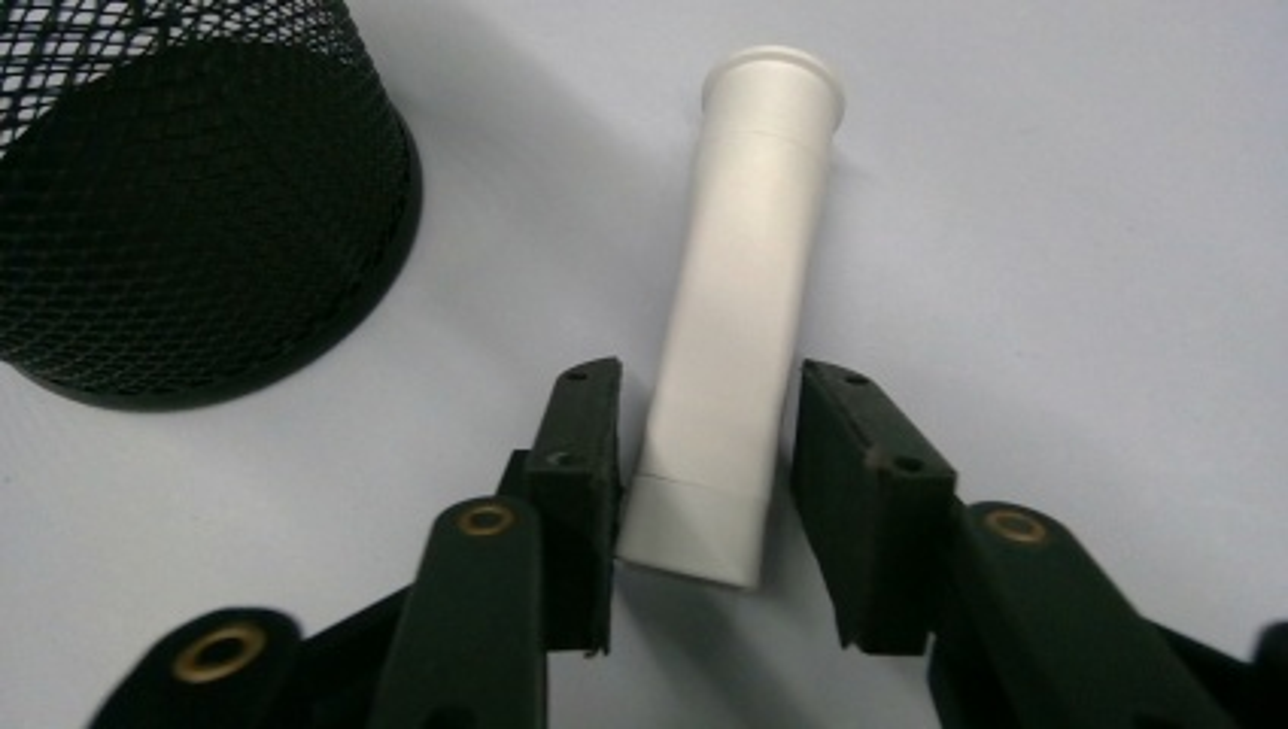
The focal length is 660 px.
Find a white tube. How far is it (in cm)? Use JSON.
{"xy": [770, 95], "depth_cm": 11.2}
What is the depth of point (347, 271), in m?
0.114
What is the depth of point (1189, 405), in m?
0.116
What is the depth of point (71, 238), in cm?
7.8
